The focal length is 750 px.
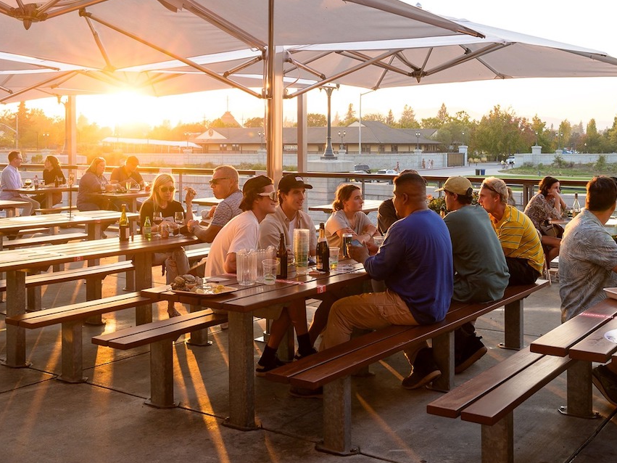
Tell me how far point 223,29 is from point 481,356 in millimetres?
3809

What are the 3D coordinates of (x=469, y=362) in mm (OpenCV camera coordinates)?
(1176, 953, 5411)

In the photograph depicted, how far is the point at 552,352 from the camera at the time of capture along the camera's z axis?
3.15 metres

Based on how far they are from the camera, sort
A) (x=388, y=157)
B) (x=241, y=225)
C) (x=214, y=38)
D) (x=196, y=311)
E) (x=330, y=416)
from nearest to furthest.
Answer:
(x=330, y=416)
(x=241, y=225)
(x=196, y=311)
(x=214, y=38)
(x=388, y=157)

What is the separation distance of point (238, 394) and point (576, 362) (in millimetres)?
1936

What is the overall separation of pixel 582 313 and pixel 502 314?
11.6 ft

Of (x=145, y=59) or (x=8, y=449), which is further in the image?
(x=145, y=59)

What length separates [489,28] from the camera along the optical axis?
7138 mm

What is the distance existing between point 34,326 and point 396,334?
2.29 m

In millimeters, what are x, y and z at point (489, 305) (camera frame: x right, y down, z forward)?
(1267, 520, 5184)

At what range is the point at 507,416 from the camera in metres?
3.25

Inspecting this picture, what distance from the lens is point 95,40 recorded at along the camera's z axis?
25.2 ft

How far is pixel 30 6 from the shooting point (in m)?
5.31

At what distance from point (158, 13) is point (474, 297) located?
3.93 meters

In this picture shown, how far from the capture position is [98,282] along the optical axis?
7.30m

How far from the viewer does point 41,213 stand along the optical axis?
13410mm

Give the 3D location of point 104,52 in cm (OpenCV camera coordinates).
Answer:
(-206, -182, 779)

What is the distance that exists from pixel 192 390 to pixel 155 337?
0.72 meters

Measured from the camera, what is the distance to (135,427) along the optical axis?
4.38 metres

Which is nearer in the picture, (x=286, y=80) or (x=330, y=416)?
(x=330, y=416)

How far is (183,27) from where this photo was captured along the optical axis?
7365 millimetres

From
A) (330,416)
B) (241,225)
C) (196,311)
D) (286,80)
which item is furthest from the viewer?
(286,80)

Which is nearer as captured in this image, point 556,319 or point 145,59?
point 556,319
